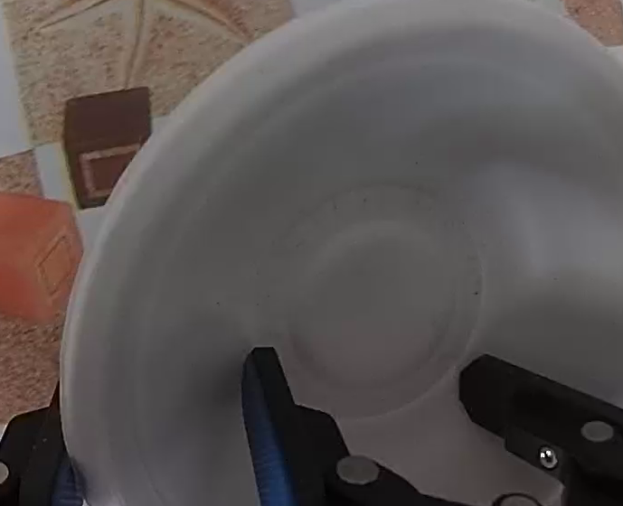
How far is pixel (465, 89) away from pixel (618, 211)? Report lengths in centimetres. 5.3 cm.
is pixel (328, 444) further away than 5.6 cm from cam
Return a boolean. True
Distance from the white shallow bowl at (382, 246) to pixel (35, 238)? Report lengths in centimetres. 7.9 cm.
